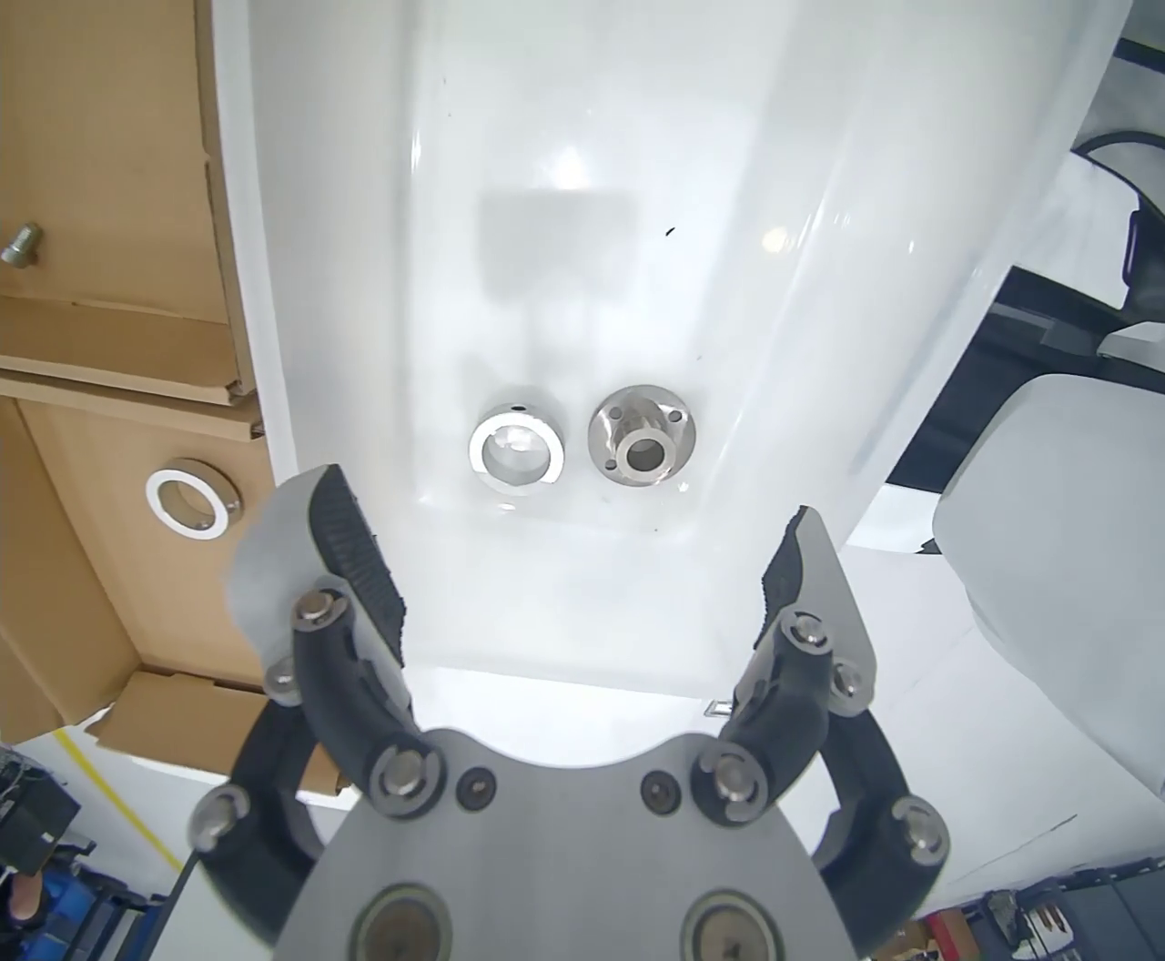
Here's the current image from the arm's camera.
Edge to edge, the metal flanged bushing @ 641,439 spans 54 millimetres.
